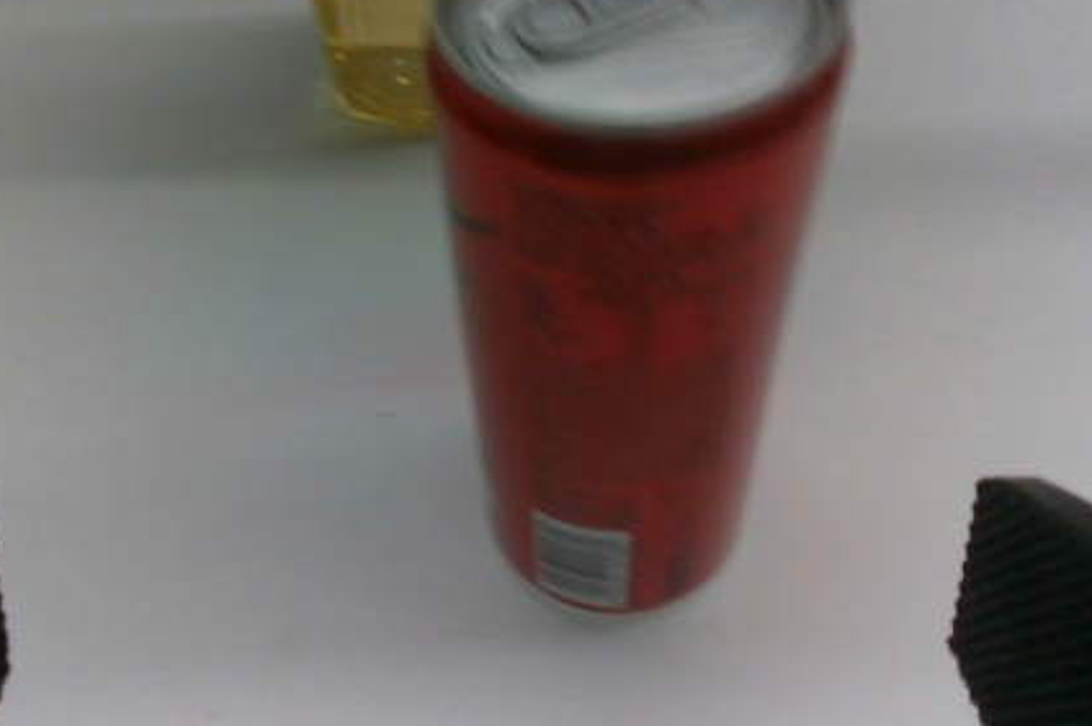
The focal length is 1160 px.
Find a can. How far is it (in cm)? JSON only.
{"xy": [640, 45], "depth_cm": 14.3}
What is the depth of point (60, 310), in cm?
31.5
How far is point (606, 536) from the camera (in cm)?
20.5
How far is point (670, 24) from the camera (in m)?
0.144
